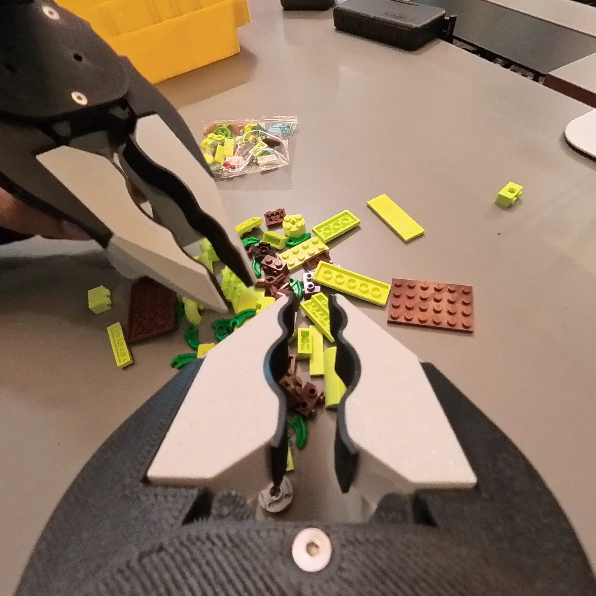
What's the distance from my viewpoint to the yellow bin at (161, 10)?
37.6 cm
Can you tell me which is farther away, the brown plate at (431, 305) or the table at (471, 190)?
The table
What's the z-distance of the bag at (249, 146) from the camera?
30.0 cm
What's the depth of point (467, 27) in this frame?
41.1 cm
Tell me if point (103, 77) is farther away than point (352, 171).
No
